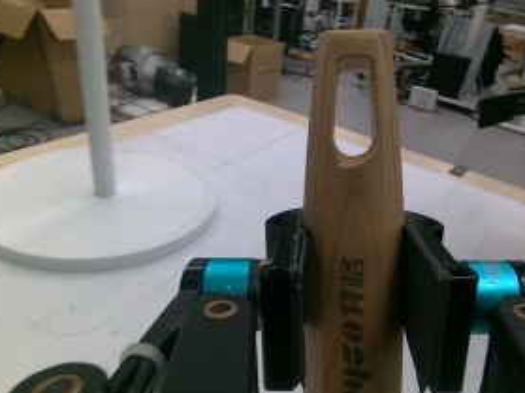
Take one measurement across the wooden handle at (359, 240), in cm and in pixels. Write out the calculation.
Physical span: about 1.7 cm
Endpoints: (313, 240), (399, 240)
Span in pixels = 399 - 313 = 86 px
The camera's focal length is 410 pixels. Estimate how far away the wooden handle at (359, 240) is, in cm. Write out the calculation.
Depth = focal length * physical span / span in pixels = 410 * 1.7 / 86 = 8.1 cm
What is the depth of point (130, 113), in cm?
219.0
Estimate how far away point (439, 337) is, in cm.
7.1
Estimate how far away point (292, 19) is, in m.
3.600
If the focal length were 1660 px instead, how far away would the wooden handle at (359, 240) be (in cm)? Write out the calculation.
Depth = focal length * physical span / span in pixels = 1660 * 1.7 / 86 = 32.8 cm
